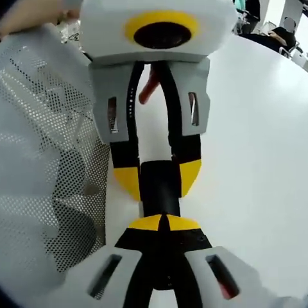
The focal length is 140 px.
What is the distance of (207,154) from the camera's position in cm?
16.0

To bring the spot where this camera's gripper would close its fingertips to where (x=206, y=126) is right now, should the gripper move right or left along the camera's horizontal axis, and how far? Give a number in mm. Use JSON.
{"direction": "right", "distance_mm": 23}

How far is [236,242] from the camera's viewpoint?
114 mm

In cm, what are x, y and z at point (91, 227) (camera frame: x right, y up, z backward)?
(-8.2, -9.4, -14.2)

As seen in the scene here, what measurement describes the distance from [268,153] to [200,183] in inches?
4.91

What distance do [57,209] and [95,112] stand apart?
0.125 metres

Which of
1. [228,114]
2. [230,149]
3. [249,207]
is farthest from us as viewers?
[228,114]

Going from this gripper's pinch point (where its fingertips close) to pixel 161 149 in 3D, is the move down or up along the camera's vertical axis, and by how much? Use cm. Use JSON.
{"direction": "up", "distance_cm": 6.0}

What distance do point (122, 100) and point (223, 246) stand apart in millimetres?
182

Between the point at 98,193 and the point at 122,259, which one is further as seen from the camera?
the point at 98,193

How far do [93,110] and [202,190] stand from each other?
13.7cm

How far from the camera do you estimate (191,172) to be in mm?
122

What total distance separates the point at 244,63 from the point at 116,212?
1.446 ft

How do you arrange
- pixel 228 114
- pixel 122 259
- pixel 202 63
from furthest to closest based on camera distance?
pixel 228 114
pixel 202 63
pixel 122 259

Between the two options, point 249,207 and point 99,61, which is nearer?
point 99,61

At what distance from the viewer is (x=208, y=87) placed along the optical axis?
0.207 m

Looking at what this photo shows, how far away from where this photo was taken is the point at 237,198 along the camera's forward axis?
0.135 meters

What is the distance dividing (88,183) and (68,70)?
0.531 ft

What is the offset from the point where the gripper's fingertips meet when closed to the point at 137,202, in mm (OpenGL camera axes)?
(-40, 0, -20)

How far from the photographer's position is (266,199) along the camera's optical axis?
0.416ft

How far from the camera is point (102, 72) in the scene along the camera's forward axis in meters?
0.079

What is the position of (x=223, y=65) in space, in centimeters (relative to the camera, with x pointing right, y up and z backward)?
(16.2, 21.4, -23.8)

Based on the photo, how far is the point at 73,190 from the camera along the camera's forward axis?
0.475 ft

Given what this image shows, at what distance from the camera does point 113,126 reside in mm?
102

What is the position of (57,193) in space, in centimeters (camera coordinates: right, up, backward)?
(-11.8, -4.7, -12.8)

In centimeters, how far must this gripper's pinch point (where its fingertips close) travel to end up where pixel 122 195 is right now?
6.3

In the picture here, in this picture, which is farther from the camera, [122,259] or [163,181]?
[163,181]
